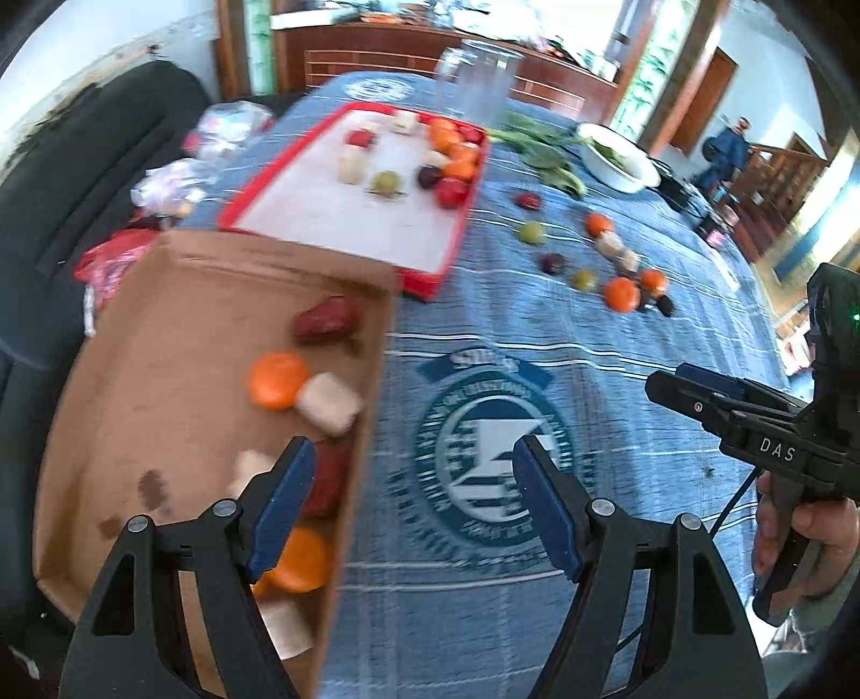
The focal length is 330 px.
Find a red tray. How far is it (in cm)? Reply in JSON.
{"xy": [422, 285], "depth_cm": 23.4}
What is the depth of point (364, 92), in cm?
42.9
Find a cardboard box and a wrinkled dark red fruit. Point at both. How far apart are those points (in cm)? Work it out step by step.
Cardboard box: at (156, 416), depth ≈ 17.1 cm
Wrinkled dark red fruit: at (332, 319), depth ≈ 20.5 cm
Difference across the image ≈ 13.7 cm
Depth difference = 20.5 - 17.1 = 3.4 cm
Total distance = sqrt(difference across the image^2 + depth difference^2) = sqrt(13.7^2 + 3.4^2) = 14.1 cm
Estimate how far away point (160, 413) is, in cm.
17.2
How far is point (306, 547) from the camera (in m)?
0.139
